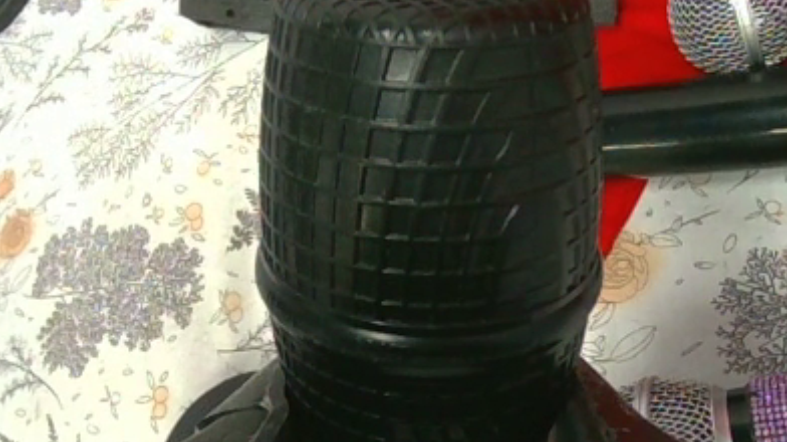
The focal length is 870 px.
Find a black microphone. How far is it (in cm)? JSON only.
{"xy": [432, 99], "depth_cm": 8.6}
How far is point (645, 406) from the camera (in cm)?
28.0
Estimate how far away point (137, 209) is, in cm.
47.8
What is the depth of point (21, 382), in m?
0.49
